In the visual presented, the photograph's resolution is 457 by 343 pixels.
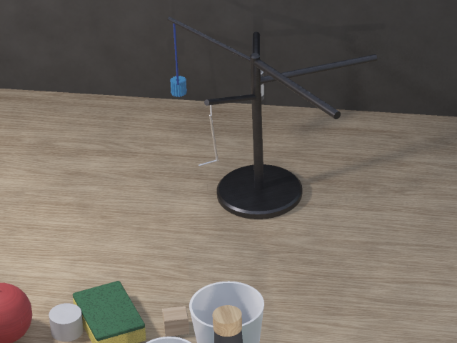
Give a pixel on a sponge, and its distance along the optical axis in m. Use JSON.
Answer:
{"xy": [110, 314], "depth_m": 2.218}

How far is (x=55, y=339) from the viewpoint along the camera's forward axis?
7.302 ft

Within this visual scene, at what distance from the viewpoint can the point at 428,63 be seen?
8.453 feet

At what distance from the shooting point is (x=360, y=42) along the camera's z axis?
101.43 inches

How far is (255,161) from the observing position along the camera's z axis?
2432 mm

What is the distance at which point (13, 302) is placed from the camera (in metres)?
2.179

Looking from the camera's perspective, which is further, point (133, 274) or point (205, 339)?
point (133, 274)

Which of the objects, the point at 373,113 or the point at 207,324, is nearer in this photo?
the point at 207,324

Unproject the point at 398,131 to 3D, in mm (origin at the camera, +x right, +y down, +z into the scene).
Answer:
(255, -59, 2593)

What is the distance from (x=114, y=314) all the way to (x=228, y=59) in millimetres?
563

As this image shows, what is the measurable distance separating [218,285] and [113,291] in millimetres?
190

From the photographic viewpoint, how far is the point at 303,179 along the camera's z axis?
98.46 inches

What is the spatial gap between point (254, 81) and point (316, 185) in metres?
0.214

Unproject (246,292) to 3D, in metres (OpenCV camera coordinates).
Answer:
(0.022, 0.148, 2.122)

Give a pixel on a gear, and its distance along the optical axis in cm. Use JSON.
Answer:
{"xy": [178, 88], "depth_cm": 241.4}

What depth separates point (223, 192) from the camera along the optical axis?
8.058 feet

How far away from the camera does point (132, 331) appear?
2197mm

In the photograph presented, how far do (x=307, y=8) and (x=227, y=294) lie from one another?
1.938 ft

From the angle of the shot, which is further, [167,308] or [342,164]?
[342,164]
